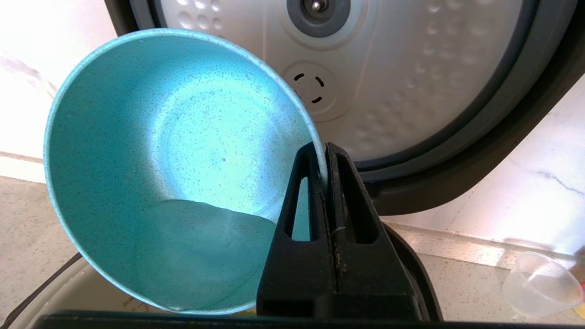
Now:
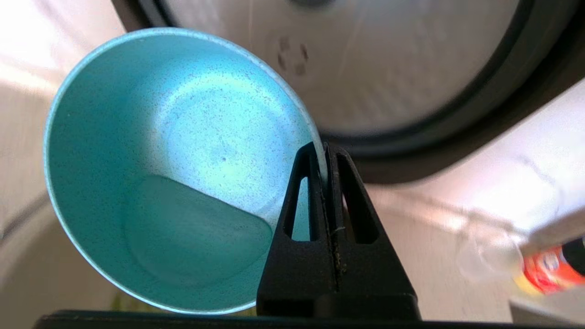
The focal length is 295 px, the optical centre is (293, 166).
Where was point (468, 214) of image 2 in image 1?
[502, 246]
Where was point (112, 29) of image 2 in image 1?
hidden
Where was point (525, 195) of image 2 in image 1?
[556, 212]
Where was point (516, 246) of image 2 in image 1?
[565, 268]
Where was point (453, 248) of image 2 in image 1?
[496, 284]
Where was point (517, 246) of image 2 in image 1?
[567, 269]
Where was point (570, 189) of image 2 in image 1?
out of view
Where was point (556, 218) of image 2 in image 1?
out of view
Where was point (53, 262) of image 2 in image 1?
out of view
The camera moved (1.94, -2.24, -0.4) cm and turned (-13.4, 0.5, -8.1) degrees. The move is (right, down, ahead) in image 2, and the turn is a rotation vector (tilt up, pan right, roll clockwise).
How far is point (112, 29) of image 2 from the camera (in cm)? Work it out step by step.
Match in image 1: hidden, so can't triangulate
Depth ~ 35.3 cm
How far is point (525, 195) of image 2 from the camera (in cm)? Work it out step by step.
Match in image 1: (556, 212)
Lens distortion: small
Without the rotation = (556, 212) rotated by (13.4, -0.5, 8.1) degrees = (542, 178)
Disparity in x = 542 - 525 = 17 px
Pixels from centre = 542 - 293 = 249 px
Depth = (focal length * move right - pixels from centre * move ahead) / disparity = (295 * 1.94 - 249 * (-0.4)) / 17 = (572.3 - (-99.6)) / 17 = 671.9 / 17 = 39.5 cm
